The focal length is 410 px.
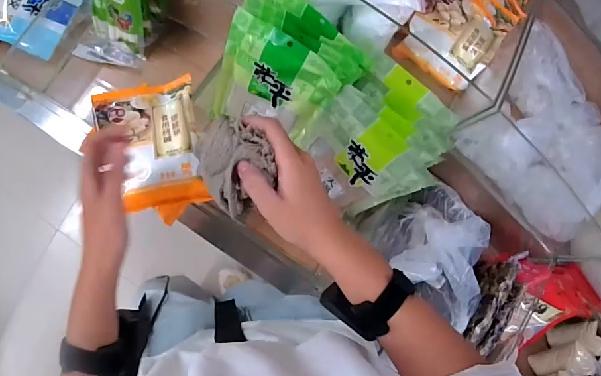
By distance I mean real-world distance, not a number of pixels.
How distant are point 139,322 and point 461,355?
0.315m

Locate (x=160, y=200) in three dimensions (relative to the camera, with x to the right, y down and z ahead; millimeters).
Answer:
(-155, 12, 437)

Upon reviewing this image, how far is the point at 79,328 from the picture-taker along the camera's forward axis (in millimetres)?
294

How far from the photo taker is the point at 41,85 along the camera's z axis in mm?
611

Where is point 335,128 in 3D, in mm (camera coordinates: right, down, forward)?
(46, -76, 516)

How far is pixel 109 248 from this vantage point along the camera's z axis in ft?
0.998

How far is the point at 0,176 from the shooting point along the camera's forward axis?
3.288 feet

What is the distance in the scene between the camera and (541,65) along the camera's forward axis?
0.559 metres

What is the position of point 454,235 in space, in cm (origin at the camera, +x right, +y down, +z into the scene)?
(22.5, 6.1, 56.3)

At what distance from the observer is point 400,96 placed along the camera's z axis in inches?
19.28

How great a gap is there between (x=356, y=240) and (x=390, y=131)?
18.6 centimetres

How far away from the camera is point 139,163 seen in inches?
17.22

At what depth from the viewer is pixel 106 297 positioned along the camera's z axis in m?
0.306

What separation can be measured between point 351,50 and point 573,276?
0.516 meters

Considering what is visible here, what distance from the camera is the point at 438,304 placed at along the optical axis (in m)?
0.572
